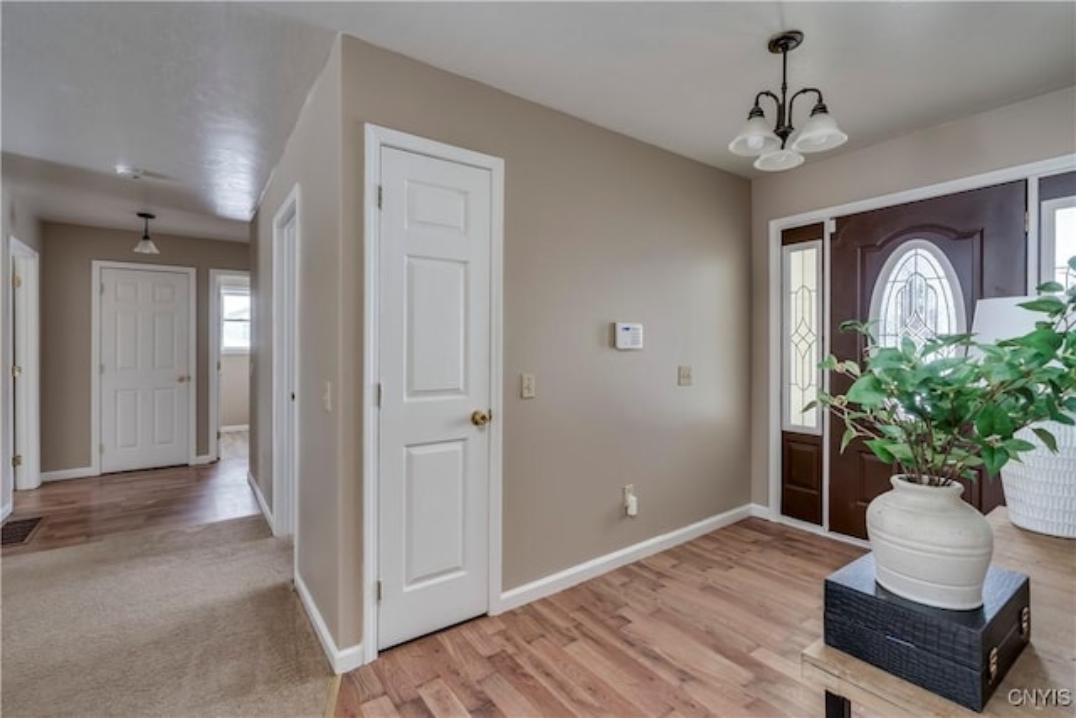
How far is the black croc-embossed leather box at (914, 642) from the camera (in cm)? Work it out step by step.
Edge pixels: (823, 632), (1030, 632)
True size ≈ 35.7 cm
Size in the image = 1030 - 823 = 207 px
Focal length ≈ 500 px
Depth = focal length * true size / size in the image = 500 * 35.7 / 207 = 86.2 cm
